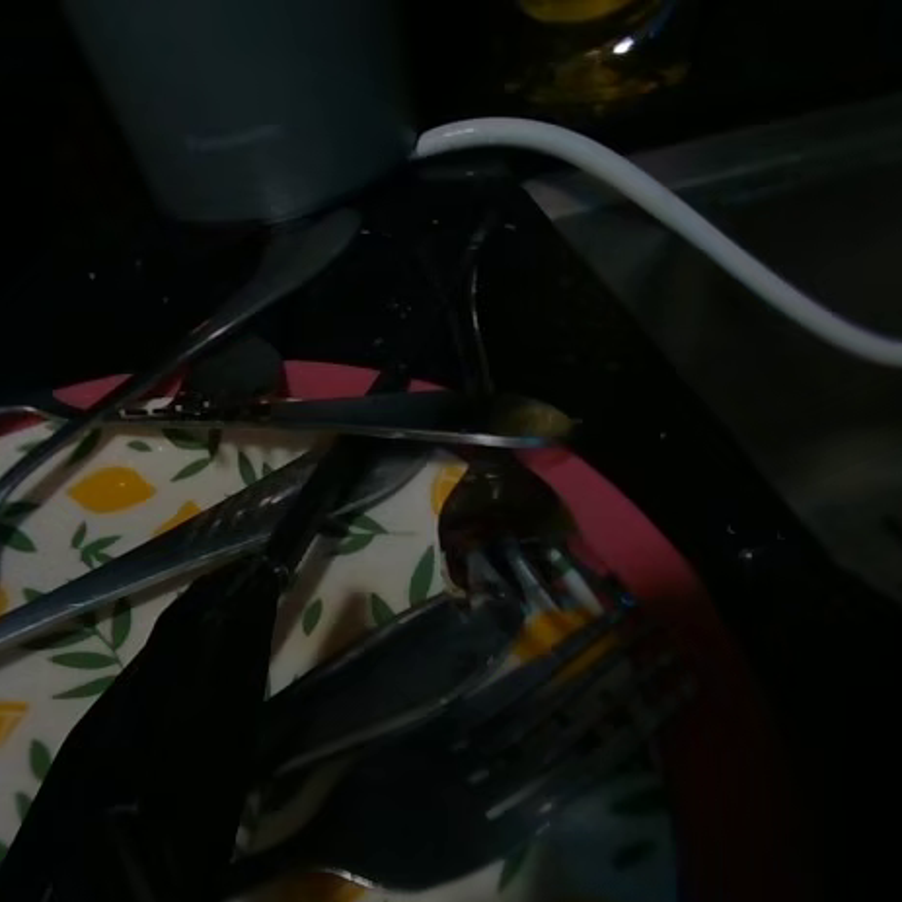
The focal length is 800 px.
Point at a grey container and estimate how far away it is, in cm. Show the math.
Location: (244, 100)
Edges: (113, 112), (410, 112)
Span in the image = 410 − 113 = 297 px
Actual span ≈ 10.2 cm
Depth = focal length × actual span ÷ span in the image = 800 × 10.2 ÷ 297 = 27.5 cm
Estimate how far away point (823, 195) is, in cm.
32.6
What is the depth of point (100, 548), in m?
0.145
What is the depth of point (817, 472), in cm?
41.9
